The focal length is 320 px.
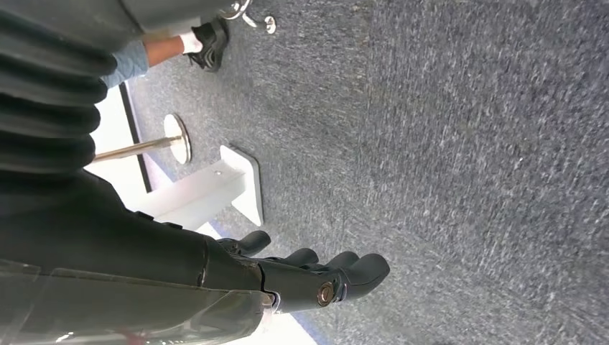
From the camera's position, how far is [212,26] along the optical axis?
1.290 metres

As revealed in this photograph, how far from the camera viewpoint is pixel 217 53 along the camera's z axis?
53.60 inches
